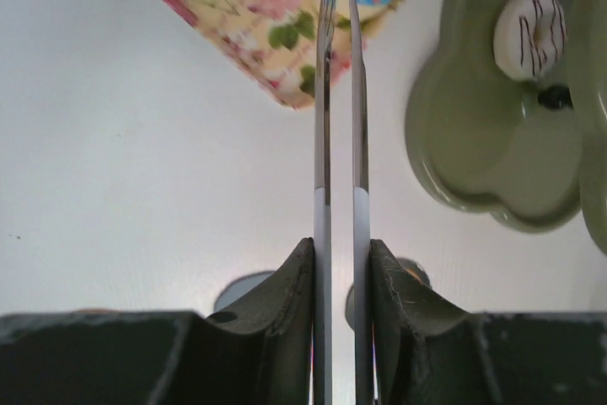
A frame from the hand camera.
The white drizzled donut near x=530, y=31 sits 269mm from the gripper's fingertips.
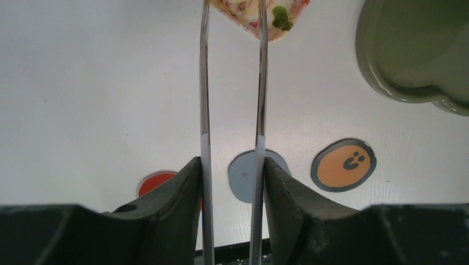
The tray near x=233, y=11 sits 167mm from the gripper's fingertips.
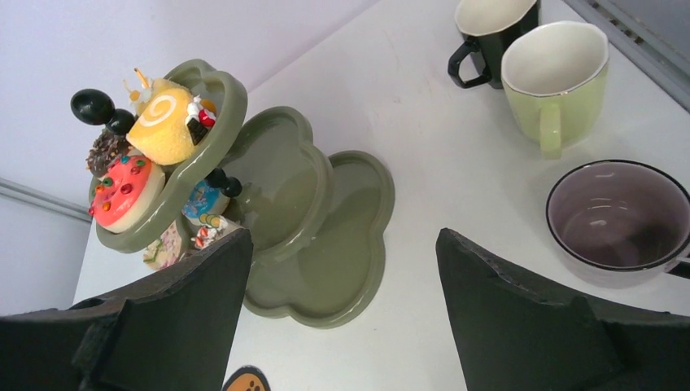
The black mug near x=492, y=20 sits 334mm from the gripper's fingertips.
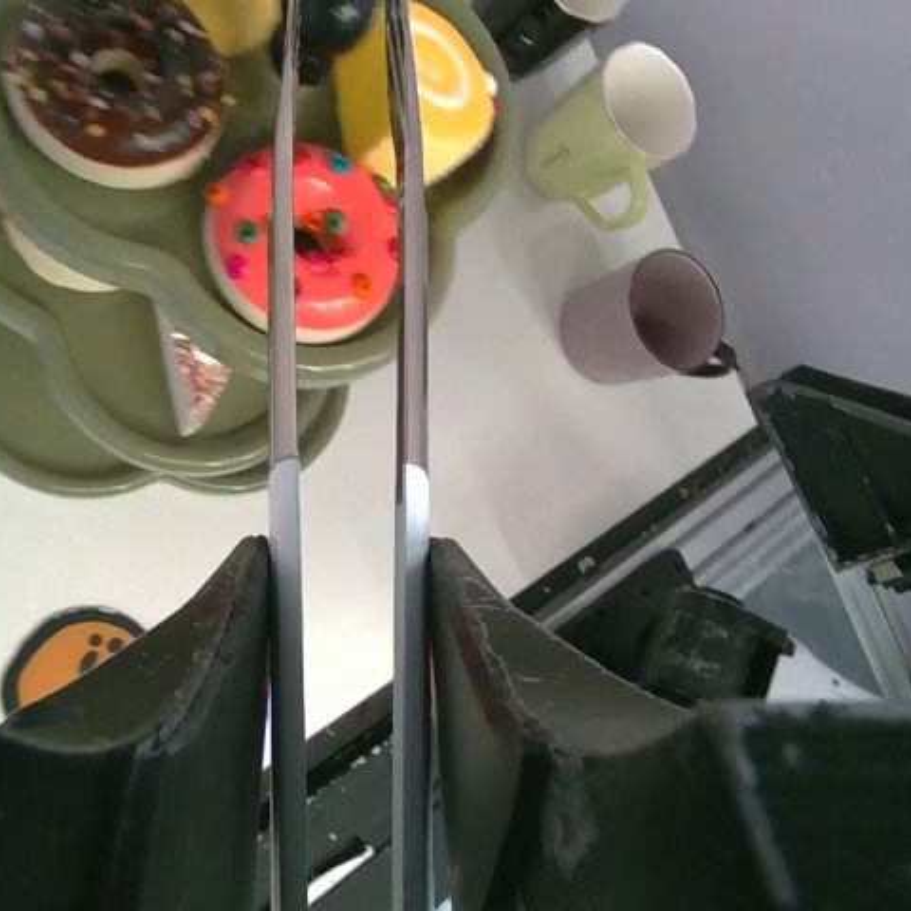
The chocolate donut near x=118, y=99 sits 183mm from the gripper's fingertips.
